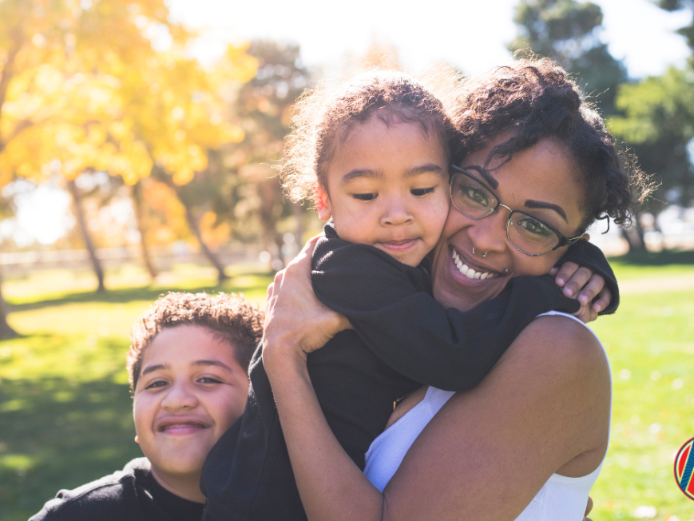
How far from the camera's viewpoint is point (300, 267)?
2271 millimetres

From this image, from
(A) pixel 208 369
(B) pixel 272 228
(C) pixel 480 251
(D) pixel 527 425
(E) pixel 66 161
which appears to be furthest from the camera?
(B) pixel 272 228

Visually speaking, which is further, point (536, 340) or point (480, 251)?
point (480, 251)

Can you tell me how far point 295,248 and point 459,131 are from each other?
43.4m

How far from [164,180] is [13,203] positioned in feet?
34.3

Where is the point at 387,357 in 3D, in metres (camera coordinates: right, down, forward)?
(0.13, 0.30, 1.91)

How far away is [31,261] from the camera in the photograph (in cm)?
4385

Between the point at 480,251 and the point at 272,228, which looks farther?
the point at 272,228

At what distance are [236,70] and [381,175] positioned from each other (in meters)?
12.8

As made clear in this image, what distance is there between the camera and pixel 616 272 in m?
28.9

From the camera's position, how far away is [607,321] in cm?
1482

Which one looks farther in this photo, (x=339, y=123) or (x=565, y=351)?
(x=339, y=123)

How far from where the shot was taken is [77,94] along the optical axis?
541 inches

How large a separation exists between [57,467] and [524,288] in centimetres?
568

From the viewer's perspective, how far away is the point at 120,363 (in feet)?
36.9

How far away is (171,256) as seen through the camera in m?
49.6

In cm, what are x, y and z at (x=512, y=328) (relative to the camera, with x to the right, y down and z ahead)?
(48, 20, 182)

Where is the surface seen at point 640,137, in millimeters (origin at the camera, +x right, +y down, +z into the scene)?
(18672, -7789, 39291)

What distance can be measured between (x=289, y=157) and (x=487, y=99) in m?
1.15

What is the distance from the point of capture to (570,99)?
213 cm

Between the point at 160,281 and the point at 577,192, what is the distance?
33.9 metres

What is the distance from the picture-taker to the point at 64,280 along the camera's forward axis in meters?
40.0

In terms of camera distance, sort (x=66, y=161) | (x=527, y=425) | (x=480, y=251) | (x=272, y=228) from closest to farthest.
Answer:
(x=527, y=425), (x=480, y=251), (x=66, y=161), (x=272, y=228)
